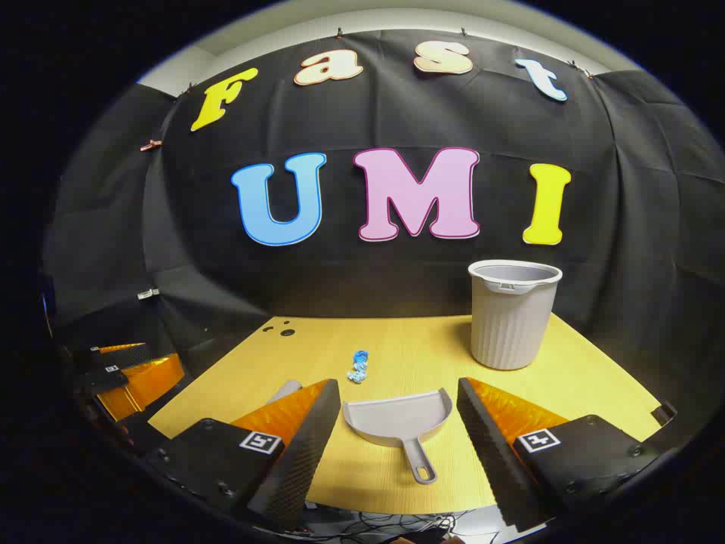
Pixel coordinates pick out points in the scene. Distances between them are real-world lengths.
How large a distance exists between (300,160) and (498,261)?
2.221ft

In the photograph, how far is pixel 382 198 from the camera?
68.1 centimetres

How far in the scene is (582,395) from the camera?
27.5 cm

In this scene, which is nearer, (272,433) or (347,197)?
(272,433)

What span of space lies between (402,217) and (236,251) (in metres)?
0.60

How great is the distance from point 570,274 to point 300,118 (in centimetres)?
113.1

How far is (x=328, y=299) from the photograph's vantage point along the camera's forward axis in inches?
33.27

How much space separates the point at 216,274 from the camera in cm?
83.6

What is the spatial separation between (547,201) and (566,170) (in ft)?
0.54

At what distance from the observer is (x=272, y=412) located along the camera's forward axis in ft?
0.32

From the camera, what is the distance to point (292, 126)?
0.62 m

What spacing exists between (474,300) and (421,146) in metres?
0.51

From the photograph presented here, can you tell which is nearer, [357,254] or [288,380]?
[288,380]

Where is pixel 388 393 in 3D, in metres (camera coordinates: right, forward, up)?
(0.048, 0.456, -0.294)

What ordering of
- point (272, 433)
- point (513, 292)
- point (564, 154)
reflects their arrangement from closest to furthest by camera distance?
1. point (272, 433)
2. point (513, 292)
3. point (564, 154)

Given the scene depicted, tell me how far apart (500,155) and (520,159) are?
7.4 cm

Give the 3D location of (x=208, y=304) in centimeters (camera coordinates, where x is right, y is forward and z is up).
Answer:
(-61.5, 81.1, -13.6)

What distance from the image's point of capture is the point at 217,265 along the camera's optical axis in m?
0.82

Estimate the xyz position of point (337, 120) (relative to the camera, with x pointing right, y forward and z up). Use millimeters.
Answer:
(-93, 601, 522)

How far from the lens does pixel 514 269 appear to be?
1.875 ft

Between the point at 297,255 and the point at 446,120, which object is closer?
the point at 446,120

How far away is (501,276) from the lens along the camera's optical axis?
584 mm

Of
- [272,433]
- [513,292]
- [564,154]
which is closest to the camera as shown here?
[272,433]
